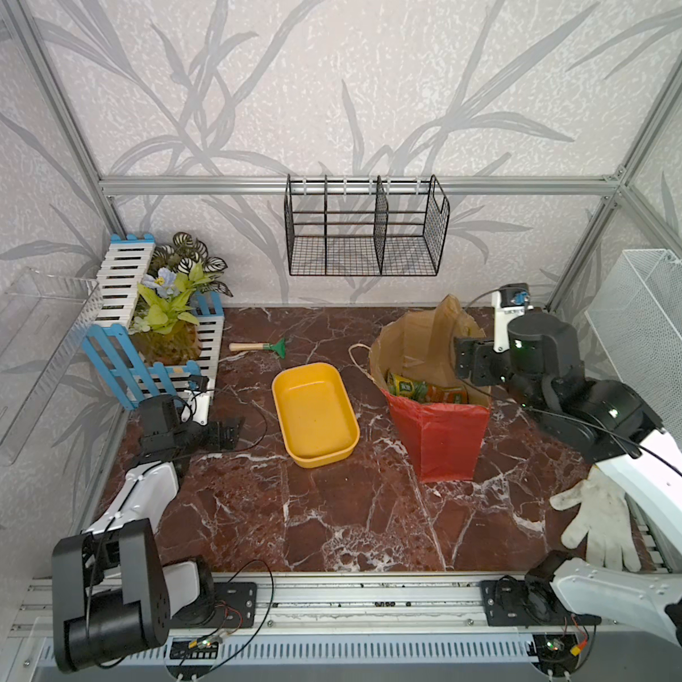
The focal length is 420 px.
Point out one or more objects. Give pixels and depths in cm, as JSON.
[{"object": "black wire basket", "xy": [332, 226], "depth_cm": 107.6}, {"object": "small green rake", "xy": [281, 348], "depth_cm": 116.1}, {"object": "potted artificial plant", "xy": [169, 329], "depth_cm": 92.3}]
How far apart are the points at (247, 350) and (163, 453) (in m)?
0.502
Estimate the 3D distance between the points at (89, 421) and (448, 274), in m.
0.993
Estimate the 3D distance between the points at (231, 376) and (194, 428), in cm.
31.4
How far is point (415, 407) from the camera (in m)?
0.747
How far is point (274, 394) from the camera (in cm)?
96.9
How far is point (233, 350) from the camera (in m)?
1.120
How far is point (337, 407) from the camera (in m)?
1.019
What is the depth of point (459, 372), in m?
0.626
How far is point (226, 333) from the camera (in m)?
1.177
